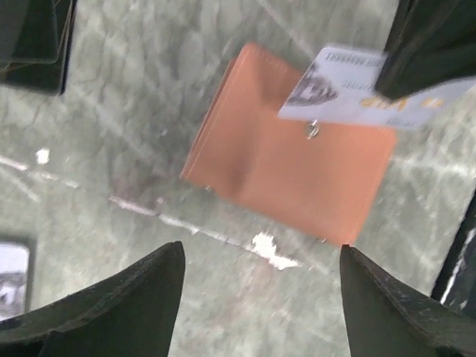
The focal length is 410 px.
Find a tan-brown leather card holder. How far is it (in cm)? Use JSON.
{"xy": [303, 179], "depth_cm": 22.8}
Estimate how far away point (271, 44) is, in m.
0.228
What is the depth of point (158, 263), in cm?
11.8
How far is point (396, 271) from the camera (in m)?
0.275
